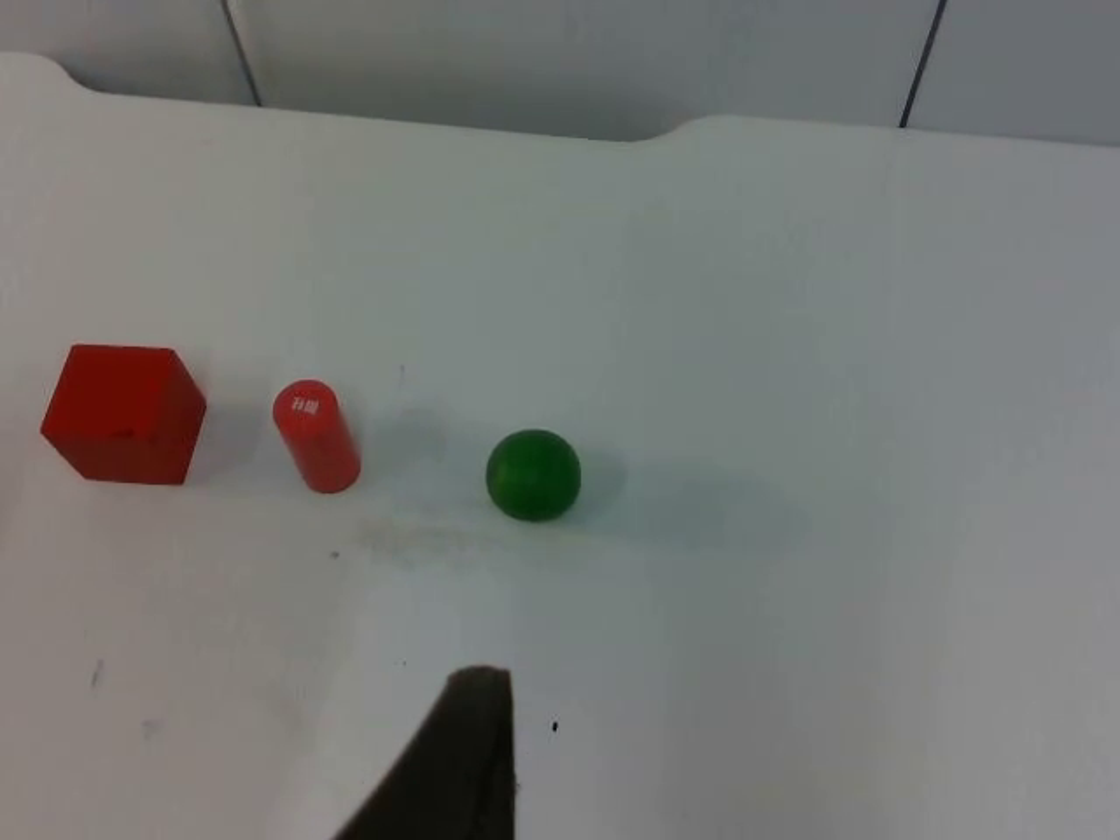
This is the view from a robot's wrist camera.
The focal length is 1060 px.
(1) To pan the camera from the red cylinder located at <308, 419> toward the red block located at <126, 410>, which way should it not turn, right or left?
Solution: right
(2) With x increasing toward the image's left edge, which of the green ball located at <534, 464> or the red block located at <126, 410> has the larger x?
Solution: the red block
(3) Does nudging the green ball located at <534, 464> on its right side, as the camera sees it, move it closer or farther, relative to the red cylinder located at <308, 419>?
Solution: closer
